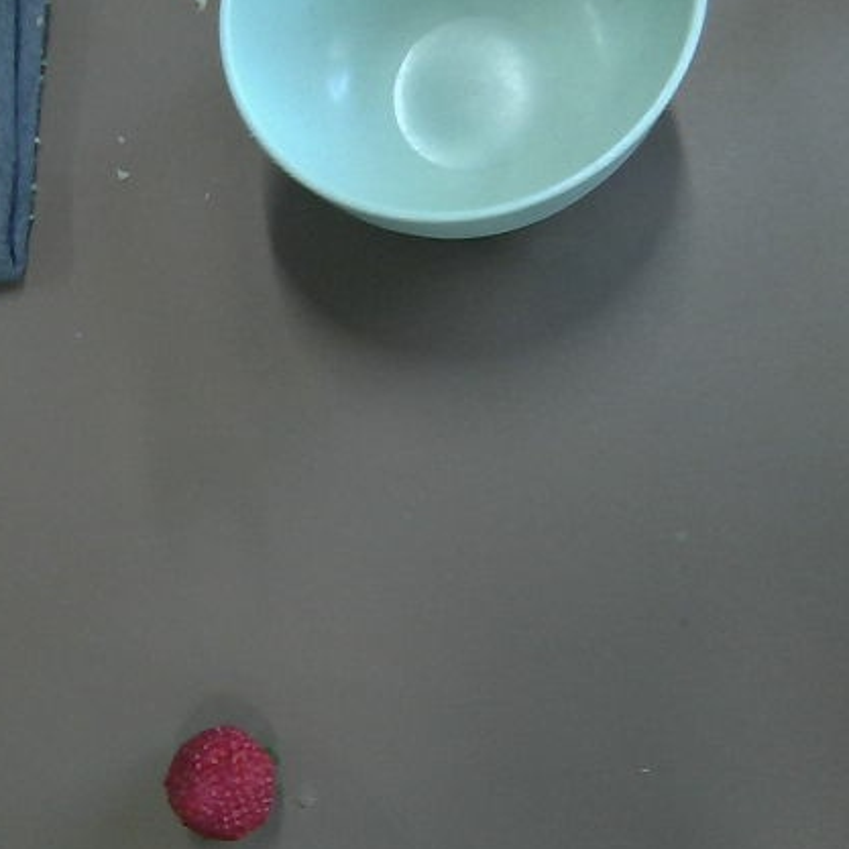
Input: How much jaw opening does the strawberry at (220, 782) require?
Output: approximately 3.2 cm
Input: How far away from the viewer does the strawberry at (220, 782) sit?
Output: approximately 26.2 cm
